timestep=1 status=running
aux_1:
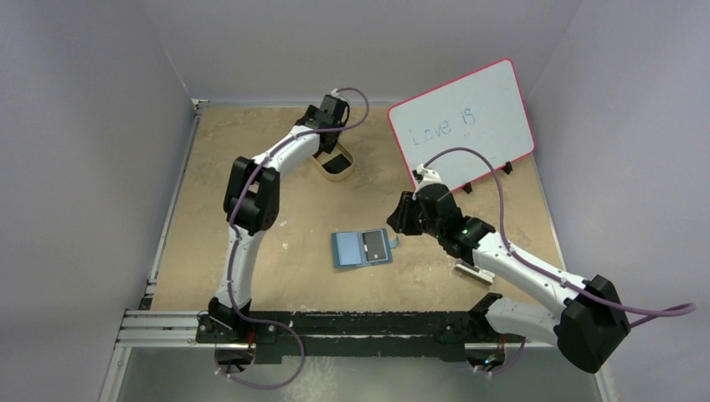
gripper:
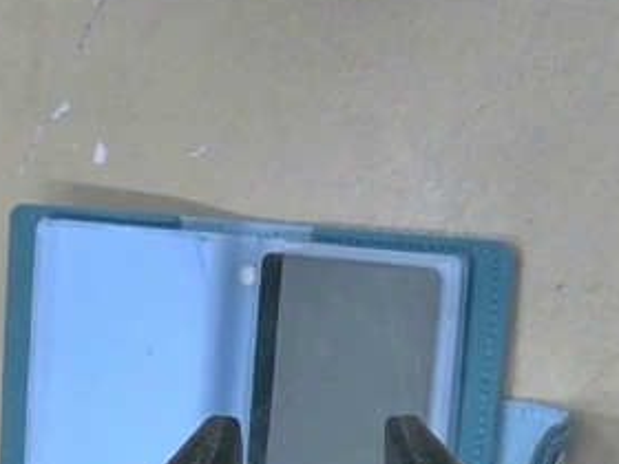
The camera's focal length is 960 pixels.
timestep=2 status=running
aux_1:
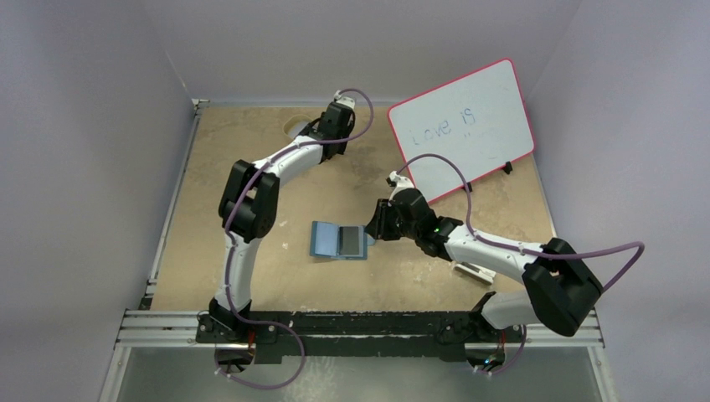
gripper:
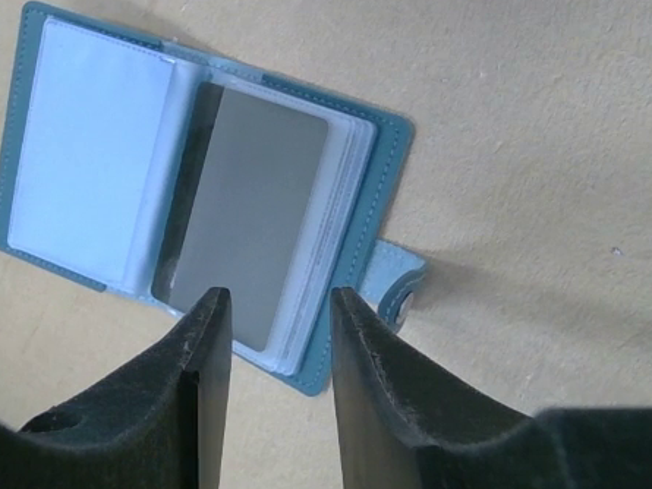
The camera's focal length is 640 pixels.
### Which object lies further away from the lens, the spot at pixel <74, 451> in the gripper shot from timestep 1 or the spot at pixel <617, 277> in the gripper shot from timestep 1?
the spot at pixel <74, 451> in the gripper shot from timestep 1

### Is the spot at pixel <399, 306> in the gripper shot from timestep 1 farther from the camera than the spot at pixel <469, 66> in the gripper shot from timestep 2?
yes

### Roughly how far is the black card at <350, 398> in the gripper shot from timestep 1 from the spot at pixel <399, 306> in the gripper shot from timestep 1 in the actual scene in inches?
1.2 inches

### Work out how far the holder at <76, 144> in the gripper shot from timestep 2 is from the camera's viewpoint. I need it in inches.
9.3 inches

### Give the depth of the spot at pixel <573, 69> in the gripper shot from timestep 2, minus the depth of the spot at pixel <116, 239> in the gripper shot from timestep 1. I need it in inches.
-4.1 inches

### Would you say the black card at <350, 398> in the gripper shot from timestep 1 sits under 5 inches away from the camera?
no

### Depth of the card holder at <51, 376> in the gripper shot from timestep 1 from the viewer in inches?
11.7 inches

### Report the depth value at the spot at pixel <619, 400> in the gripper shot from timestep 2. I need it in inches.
7.5 inches

